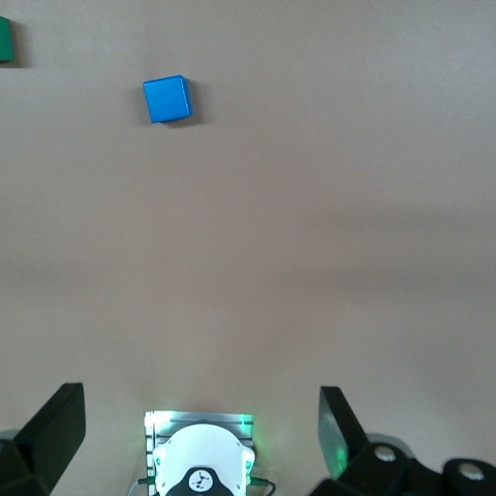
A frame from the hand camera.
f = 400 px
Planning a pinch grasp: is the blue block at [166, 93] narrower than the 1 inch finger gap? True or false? false
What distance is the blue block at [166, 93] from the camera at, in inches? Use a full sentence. The z-distance from the camera to the blue block at [166, 93] is 19.4 inches.
